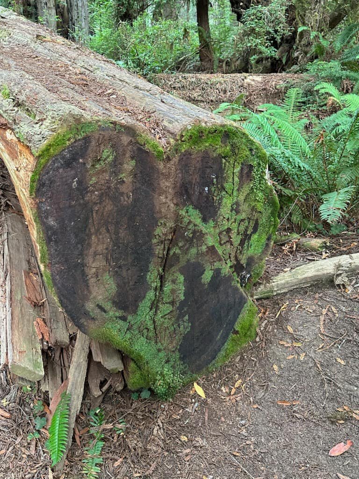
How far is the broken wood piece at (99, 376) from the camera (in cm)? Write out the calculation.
Opposite edges: (100, 363), (94, 397)
True span: about 21.9 cm
Apparent span = sqrt((100 - 94)^2 + (397 - 363)^2) = 35 px
Focal length: about 390 px
Depth = focal length * true span / apparent span = 390 * 21.9 / 35 = 244.0 cm
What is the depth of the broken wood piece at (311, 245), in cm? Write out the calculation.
Opposite edges: (297, 243), (328, 244)
True span: about 27.5 cm
Apparent span = sqrt((328 - 297)^2 + (244 - 243)^2) = 31 px
Depth = focal length * true span / apparent span = 390 * 27.5 / 31 = 346.0 cm
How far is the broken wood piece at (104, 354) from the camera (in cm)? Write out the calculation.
Opposite edges: (90, 344), (123, 368)
True span: about 24.6 cm
Apparent span = sqrt((123 - 90)^2 + (368 - 344)^2) = 41 px
Depth = focal length * true span / apparent span = 390 * 24.6 / 41 = 234.0 cm
